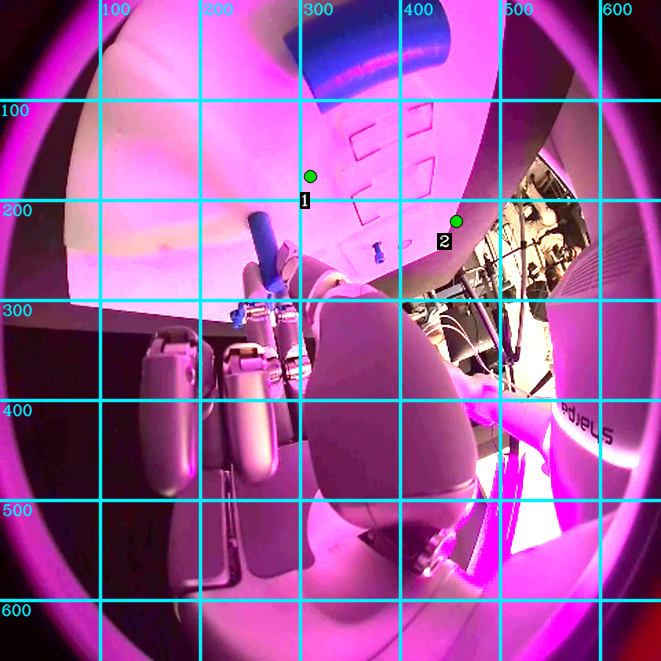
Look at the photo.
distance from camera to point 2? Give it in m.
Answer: 0.225 m
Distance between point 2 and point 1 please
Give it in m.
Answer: 0.241 m
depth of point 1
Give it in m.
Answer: 0.117 m
